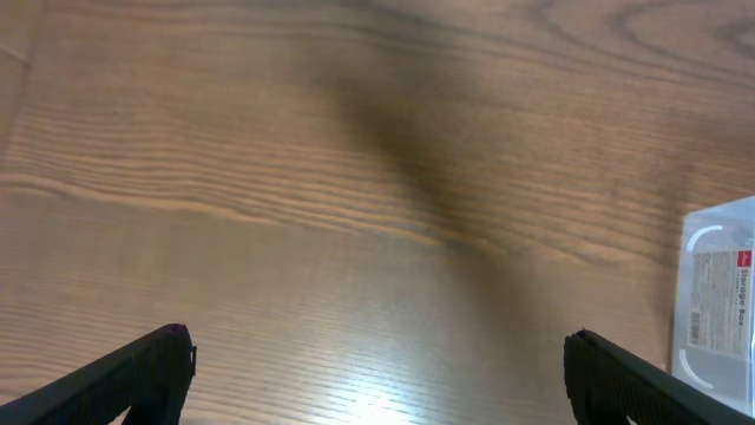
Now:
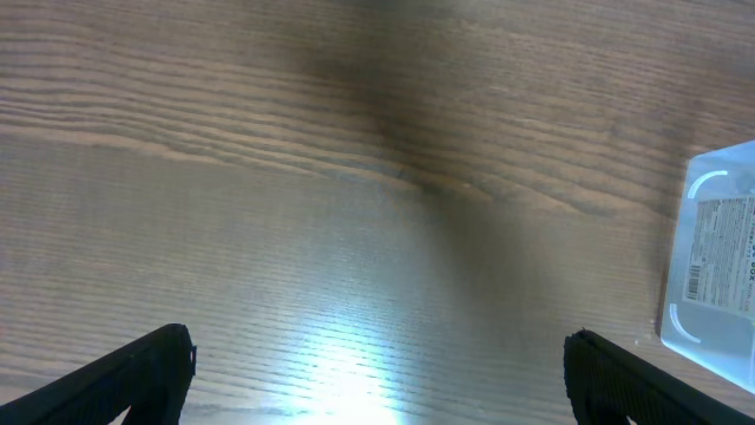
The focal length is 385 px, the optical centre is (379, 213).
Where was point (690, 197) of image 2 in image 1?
[689, 250]
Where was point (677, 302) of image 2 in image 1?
[685, 348]
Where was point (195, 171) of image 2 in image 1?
[256, 230]
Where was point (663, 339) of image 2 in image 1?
hidden
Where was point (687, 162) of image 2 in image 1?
[683, 218]
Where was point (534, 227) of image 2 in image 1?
[546, 277]
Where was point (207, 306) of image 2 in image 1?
[262, 345]
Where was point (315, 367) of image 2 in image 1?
[353, 402]
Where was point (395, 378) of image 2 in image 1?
[424, 414]
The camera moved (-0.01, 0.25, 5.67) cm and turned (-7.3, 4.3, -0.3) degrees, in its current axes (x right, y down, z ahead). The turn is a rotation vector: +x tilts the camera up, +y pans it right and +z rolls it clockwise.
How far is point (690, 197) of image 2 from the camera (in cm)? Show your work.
Same point in image 1: (689, 250)
Lens distortion: small
Without the rotation = (689, 250) rotated by (7.3, -4.3, 0.3) degrees = (643, 202)
Disparity in x = 643 − 690 = -47 px
Pixels from centre = 643 − 379 = 264 px
Depth = (focal length × move right − pixels from centre × move ahead) / disparity = (385 × (-0.01) − 264 × 5.67) / (-47) = (-3.85 − 1496.88) / (-47) = -1500.73 / (-47) = 31.9 cm
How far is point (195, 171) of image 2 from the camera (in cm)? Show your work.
Same point in image 1: (256, 230)
Lens distortion: small
Without the rotation = (256, 230) rotated by (7.3, -4.3, 0.3) degrees = (223, 180)
Disparity in x = 223 − 195 = 28 px
Pixels from centre = 223 − 379 = -156 px
Depth = (focal length × move right − pixels from centre × move ahead) / disparity = (385 × (-0.01) − (-156) × 5.67) / 28 = (-3.85 − (-884.52)) / 28 = 880.67 / 28 = 31.5 cm
